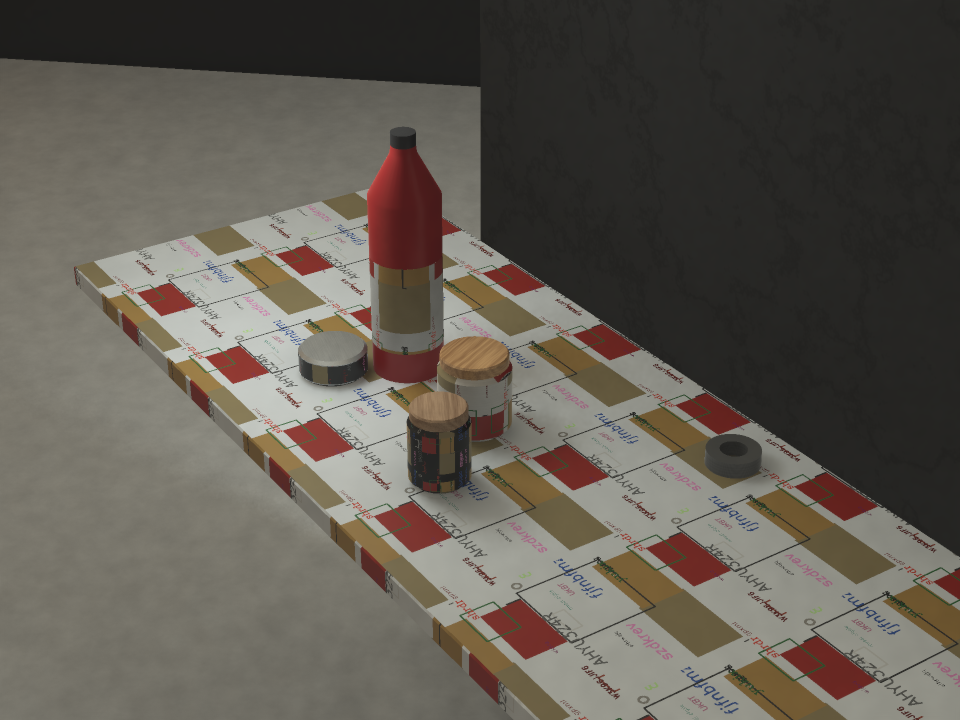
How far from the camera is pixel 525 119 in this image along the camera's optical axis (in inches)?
102.41

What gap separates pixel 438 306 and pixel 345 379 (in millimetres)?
144

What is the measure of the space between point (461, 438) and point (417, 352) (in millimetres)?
245

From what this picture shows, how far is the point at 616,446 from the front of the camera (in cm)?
200.6

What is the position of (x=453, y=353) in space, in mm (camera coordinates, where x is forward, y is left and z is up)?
(1996, 30, 7)

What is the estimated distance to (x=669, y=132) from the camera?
2.314m

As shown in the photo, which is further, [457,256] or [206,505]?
[206,505]

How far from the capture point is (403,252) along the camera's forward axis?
2042 millimetres

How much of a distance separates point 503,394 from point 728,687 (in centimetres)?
48.8

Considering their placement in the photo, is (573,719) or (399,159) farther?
(399,159)

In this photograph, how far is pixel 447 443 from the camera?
6.185 feet

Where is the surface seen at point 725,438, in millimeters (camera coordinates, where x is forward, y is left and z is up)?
(1985, -279, -89)

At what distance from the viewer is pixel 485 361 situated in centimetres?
198.0

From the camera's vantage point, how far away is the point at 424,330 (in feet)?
6.891

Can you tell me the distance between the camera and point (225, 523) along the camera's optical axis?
3.450 meters

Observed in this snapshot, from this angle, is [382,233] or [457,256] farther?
[457,256]

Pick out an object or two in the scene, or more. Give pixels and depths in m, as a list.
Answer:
- can [333, 358]: 2.113 m

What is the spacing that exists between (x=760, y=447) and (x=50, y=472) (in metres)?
2.039
